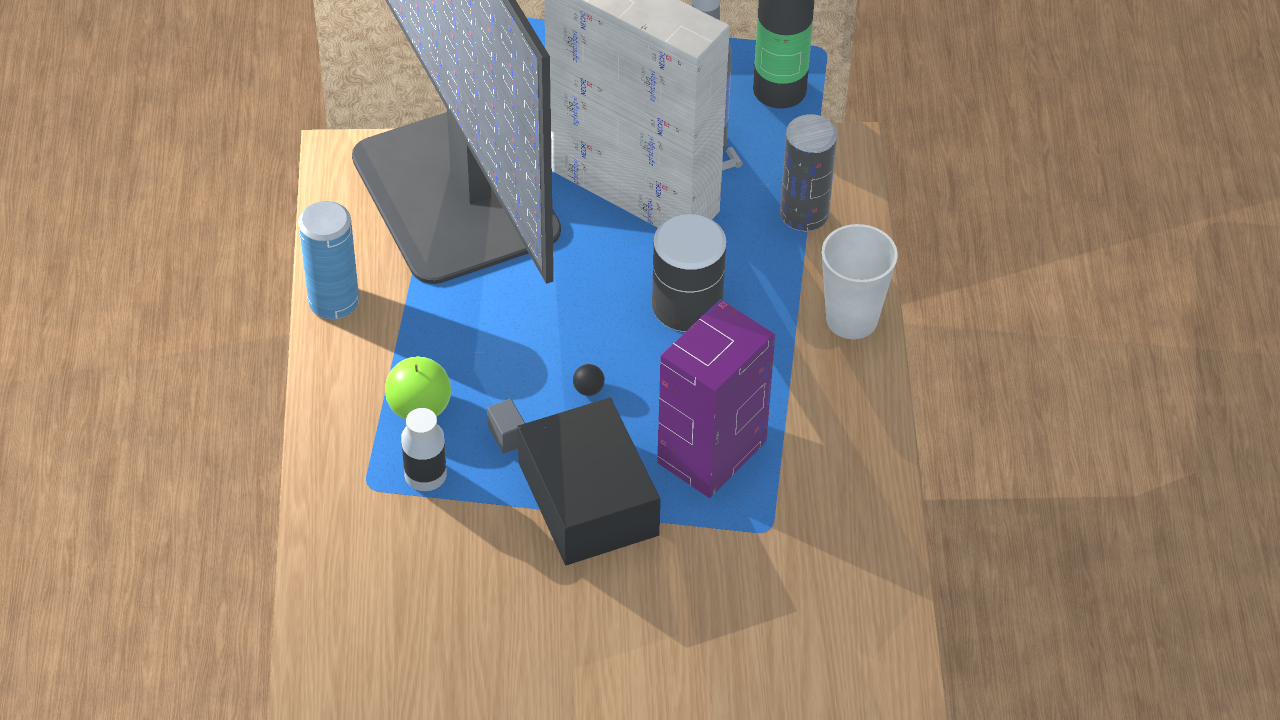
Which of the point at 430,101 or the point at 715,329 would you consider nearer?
the point at 715,329

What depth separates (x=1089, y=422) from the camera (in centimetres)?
383.6

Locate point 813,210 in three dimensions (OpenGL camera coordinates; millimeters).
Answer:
(184, 159, -2986)

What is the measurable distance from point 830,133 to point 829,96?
649mm

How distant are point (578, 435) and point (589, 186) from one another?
380 millimetres

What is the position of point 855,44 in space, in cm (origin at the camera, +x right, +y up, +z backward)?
(32.7, 47.9, -427.3)

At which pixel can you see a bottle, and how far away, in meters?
(423, 451), 2.750 meters

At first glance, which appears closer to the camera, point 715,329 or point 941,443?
point 715,329

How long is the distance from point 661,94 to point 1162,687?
1186 mm

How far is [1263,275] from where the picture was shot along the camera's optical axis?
4.002 metres

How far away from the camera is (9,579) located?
365.5cm

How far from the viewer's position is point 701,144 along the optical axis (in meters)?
2.896

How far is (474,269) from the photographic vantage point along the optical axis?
297.0cm

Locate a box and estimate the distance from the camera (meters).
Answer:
(588, 481), 2.731 meters

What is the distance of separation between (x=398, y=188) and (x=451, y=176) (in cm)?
5.9

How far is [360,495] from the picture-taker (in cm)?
279.6

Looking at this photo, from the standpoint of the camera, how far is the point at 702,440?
8.974 feet

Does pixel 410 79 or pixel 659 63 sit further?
pixel 410 79

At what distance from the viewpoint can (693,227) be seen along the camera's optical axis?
287.3 centimetres
